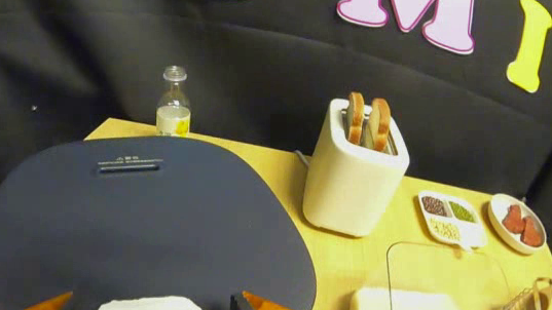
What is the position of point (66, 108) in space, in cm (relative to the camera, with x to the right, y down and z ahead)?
(-50.9, -13.9, 68.4)

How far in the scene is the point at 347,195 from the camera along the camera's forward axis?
0.48 meters

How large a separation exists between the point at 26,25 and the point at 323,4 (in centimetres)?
67.6

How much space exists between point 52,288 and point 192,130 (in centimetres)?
62.4

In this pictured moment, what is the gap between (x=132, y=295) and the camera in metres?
0.15

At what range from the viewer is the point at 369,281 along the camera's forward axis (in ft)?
1.44

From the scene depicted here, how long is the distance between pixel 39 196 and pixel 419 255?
0.56m

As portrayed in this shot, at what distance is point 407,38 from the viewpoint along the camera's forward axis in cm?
64.5

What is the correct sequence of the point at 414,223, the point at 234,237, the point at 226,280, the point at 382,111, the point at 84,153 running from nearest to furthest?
the point at 226,280
the point at 234,237
the point at 84,153
the point at 382,111
the point at 414,223

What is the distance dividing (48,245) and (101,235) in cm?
3.4

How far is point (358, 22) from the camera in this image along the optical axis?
0.63 meters

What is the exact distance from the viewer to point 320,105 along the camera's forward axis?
0.72 metres

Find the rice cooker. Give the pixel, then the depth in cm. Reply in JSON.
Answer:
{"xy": [140, 237], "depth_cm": 18.1}

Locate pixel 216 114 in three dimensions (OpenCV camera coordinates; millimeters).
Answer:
(-130, -103, 720)

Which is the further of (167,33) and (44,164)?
(167,33)

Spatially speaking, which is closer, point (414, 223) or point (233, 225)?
point (233, 225)

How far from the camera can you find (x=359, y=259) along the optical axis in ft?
1.57

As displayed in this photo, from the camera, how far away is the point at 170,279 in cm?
16.2
